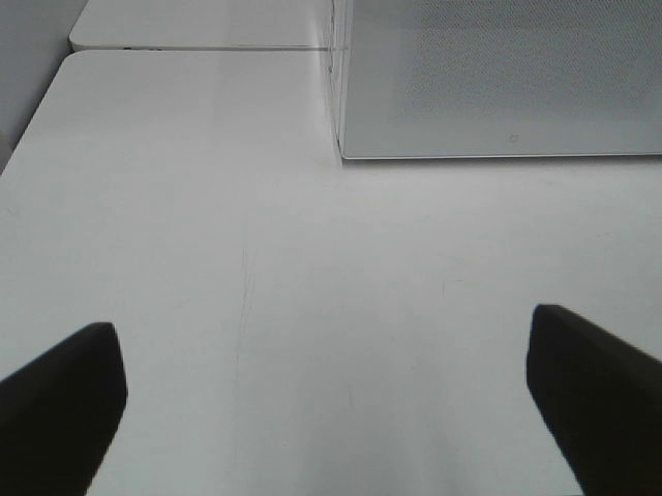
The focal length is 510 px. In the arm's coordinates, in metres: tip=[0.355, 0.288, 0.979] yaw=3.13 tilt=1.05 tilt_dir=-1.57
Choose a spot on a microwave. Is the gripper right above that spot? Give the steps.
Microwave: at (435, 78)
Where the gripper would land: below the picture
Offset right in the picture ≈ 0.098 m
Offset up in the picture ≈ 0.341 m
Picture right, in the arm's axes = (cos(yaw), sin(yaw)) = (cos(3.13), sin(3.13)) = (-1.000, 0.012)
Picture up, in the arm's axes = (-sin(yaw), cos(yaw)) = (-0.012, -1.000)
Move = offset right × picture right + offset up × picture up = 0.098 × (-1.000, 0.012) + 0.341 × (-0.012, -1.000) = (-0.102, -0.340) m
New position = tip + move = (0.355, 0.288) + (-0.102, -0.340) = (0.253, -0.052) m
Length of the move = √((-0.102)² + (-0.340)²) = 0.355 m
Lined up (within 0.02 m)? 0.355 ≥ 0.02, so no
